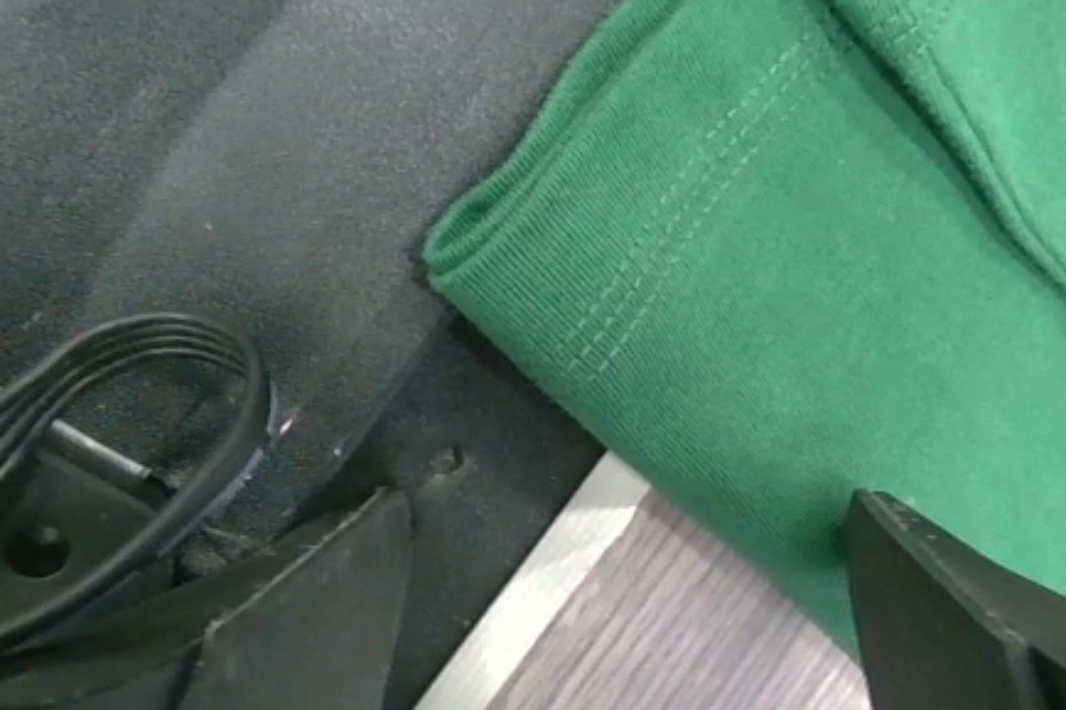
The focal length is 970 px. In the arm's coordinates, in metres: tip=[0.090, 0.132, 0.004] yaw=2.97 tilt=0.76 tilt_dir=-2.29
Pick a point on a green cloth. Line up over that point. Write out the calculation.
Green cloth: pixel (973, 187)
Where the gripper would land: (619, 513)
Error right in the image ~ 0.055 m
Error up in the image ~ 0.049 m
Image right, in the arm's axes = (cos(yaw), sin(yaw)) = (cos(2.97), sin(2.97)) = (-0.985, 0.171)
Image up, in the arm's axes = (-sin(yaw), cos(yaw)) = (-0.171, -0.985)
Move = error right * image right + error up * image up = 0.055 * (-0.985, 0.171) + 0.049 * (-0.171, -0.985) = (-0.063, -0.039) m
Goal = tip + move = (0.090, 0.132) + (-0.063, -0.039) = (0.027, 0.093) m
Distance to move = sqrt((-0.063)**2 + (-0.039)**2) = 0.074 m
Lined up to begin with (within 0.02 m)? 0.074 >= 0.02, so no
